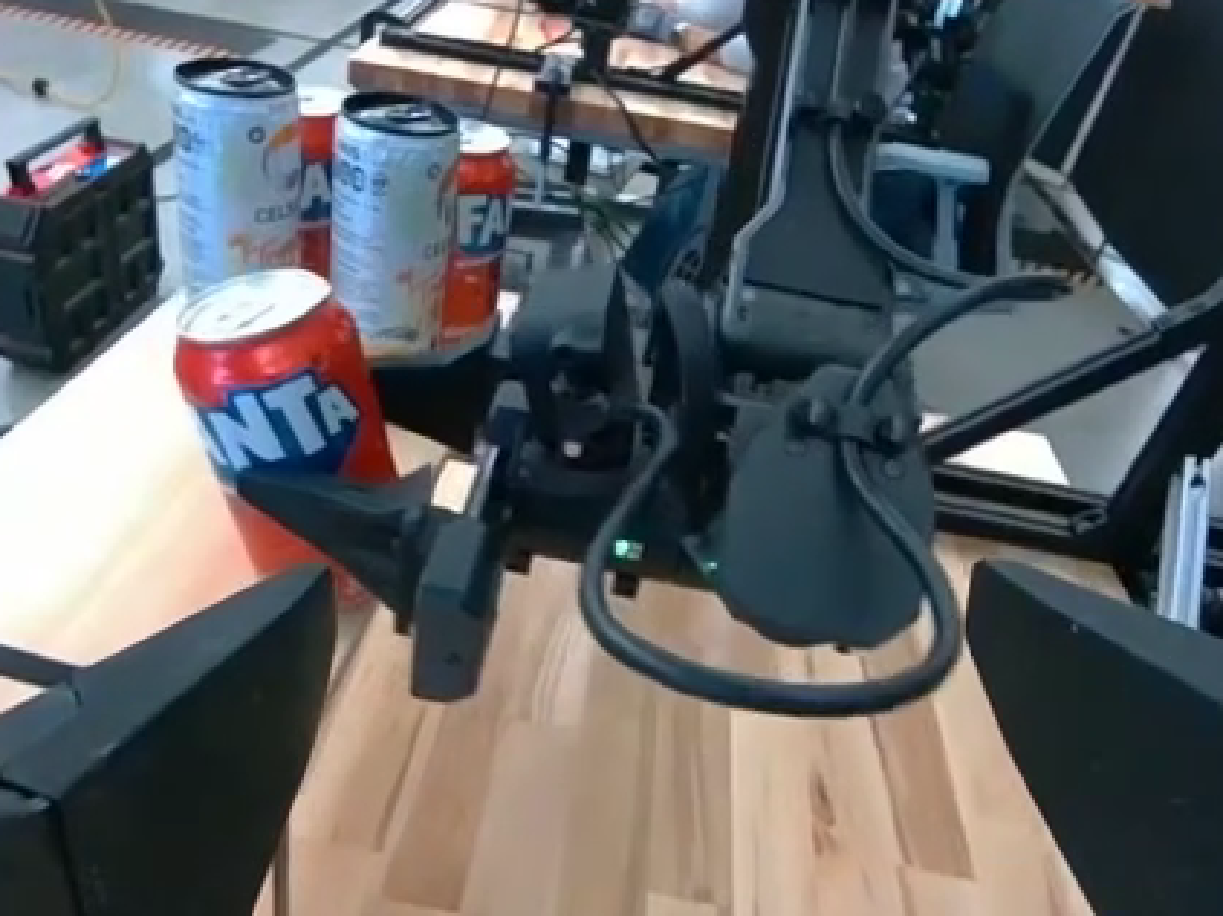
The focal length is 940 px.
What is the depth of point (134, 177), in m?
2.198
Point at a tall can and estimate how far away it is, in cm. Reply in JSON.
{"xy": [270, 365], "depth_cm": 31.1}
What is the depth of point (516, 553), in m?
0.347
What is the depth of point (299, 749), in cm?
9.6
